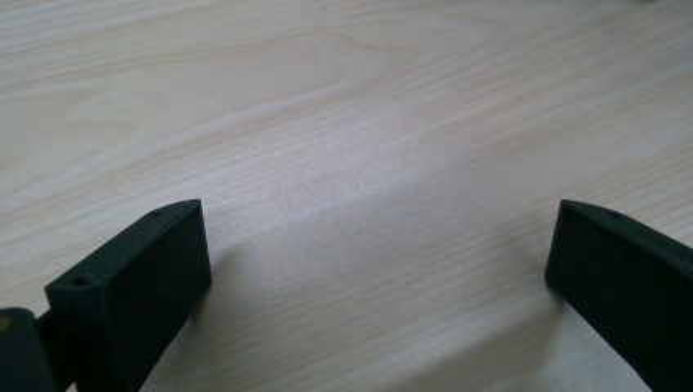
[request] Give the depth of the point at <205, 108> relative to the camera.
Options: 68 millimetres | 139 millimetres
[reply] 139 millimetres
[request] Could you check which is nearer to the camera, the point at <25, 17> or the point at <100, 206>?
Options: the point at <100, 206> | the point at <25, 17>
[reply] the point at <100, 206>
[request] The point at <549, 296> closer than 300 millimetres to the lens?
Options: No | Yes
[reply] Yes
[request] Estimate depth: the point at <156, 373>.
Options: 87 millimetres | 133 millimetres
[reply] 87 millimetres
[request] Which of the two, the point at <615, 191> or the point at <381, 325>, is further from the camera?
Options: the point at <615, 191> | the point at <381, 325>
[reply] the point at <615, 191>
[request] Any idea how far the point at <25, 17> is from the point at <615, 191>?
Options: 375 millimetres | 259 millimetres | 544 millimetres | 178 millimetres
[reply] 259 millimetres
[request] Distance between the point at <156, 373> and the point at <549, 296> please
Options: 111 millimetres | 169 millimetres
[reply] 111 millimetres
